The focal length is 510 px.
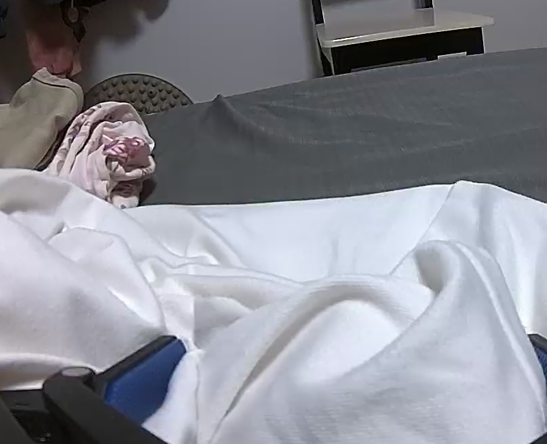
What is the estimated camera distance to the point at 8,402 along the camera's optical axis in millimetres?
79

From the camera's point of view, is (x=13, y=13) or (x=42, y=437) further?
(x=13, y=13)

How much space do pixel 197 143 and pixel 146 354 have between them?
1.004 ft

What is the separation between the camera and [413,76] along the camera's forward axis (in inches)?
17.12

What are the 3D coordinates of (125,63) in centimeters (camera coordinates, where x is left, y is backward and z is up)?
(50.4, -157.6, 52.1)

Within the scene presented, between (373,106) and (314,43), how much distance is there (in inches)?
48.84

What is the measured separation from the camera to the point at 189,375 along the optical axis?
0.372 ft

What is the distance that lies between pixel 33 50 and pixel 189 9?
525mm

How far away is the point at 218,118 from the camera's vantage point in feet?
1.423

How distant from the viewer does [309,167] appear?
1.040 feet

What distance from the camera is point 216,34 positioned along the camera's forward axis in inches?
60.30

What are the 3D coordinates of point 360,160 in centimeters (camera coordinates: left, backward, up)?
(-5.4, -31.0, 3.8)

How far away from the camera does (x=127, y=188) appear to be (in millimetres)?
297

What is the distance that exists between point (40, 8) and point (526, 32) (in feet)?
4.933

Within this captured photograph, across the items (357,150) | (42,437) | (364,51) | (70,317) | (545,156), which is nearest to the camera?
(42,437)

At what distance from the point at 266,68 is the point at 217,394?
5.128 feet

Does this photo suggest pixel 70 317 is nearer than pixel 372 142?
Yes

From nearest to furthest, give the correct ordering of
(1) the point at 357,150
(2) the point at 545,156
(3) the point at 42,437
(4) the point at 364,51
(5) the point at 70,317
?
1. (3) the point at 42,437
2. (5) the point at 70,317
3. (2) the point at 545,156
4. (1) the point at 357,150
5. (4) the point at 364,51

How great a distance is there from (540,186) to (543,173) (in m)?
0.017

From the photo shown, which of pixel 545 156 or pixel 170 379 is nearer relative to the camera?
pixel 170 379

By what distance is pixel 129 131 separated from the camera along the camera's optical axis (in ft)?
1.021

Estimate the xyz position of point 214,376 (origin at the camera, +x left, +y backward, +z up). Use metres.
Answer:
(0.014, -0.111, -0.035)

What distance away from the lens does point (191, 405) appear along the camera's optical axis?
108mm
